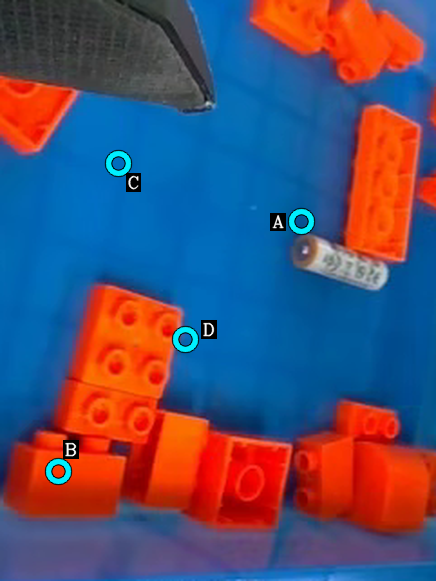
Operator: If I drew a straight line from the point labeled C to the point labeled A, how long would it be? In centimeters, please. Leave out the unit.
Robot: 8.4
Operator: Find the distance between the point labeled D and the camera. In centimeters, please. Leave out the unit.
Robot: 24.1
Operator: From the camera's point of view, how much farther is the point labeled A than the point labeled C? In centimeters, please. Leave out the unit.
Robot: 5.4
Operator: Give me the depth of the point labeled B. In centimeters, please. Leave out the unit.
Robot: 19.8
